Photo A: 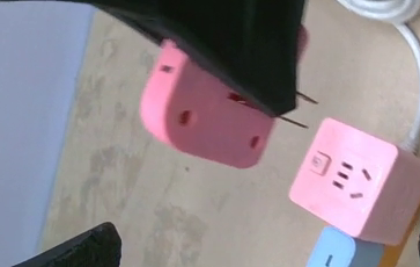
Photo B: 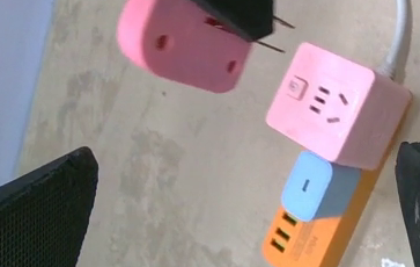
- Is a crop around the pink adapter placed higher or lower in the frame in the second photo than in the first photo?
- Higher.
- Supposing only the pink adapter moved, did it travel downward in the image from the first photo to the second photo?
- No.
